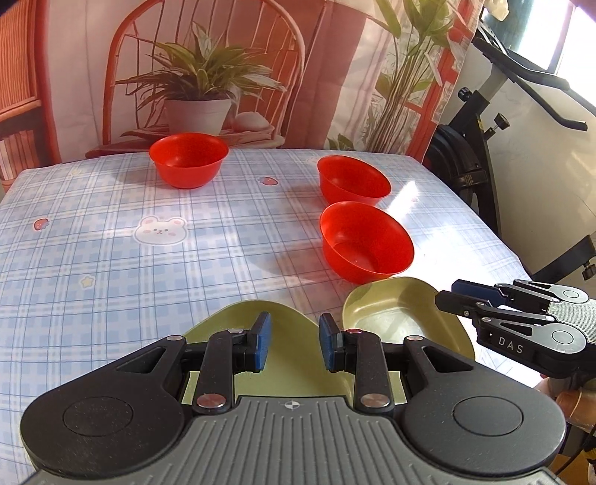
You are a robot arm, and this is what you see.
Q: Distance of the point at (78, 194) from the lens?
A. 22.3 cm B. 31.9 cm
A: B. 31.9 cm
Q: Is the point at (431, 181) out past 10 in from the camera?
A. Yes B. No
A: A. Yes
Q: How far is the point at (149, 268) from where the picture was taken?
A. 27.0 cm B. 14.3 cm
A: A. 27.0 cm
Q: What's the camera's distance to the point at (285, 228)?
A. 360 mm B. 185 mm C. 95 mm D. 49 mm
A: A. 360 mm
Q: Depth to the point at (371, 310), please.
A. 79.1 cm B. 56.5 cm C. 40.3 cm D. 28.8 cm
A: D. 28.8 cm
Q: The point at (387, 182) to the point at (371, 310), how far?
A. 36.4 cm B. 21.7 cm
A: B. 21.7 cm
